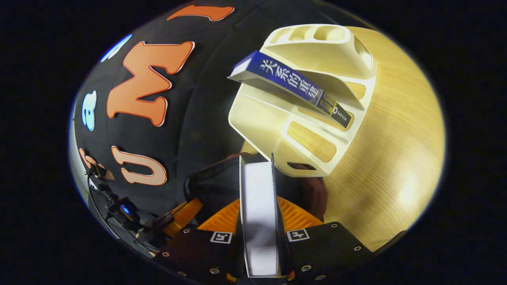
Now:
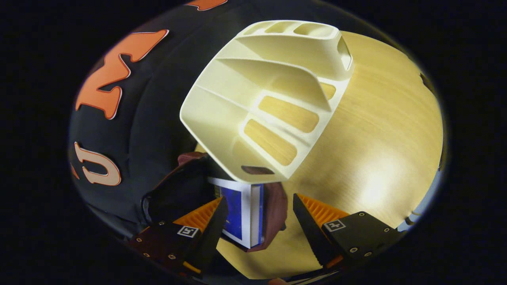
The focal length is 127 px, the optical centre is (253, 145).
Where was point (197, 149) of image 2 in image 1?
[243, 150]
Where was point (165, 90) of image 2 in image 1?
[207, 98]
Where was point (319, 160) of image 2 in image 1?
[357, 156]
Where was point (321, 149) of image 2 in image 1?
[358, 146]
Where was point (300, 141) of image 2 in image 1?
[338, 139]
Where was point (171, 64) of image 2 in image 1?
[209, 74]
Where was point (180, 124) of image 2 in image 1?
[226, 128]
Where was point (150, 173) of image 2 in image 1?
[195, 174]
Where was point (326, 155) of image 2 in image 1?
[363, 151]
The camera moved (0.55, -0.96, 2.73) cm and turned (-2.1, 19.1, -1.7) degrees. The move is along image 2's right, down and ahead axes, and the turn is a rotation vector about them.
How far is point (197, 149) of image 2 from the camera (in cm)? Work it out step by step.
Same point in image 1: (243, 150)
Lens distortion: small
Corrected for the turn = (243, 150) rotated by (2.1, -19.1, 1.7) degrees = (197, 145)
Disparity in y = 145 − 149 = -4 px, too small to triangulate
Estimated depth ≈ 53.2 cm
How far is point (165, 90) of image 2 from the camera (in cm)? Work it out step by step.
Same point in image 1: (207, 98)
Lens distortion: too large to triangulate
Estimated depth ≈ 31.8 cm
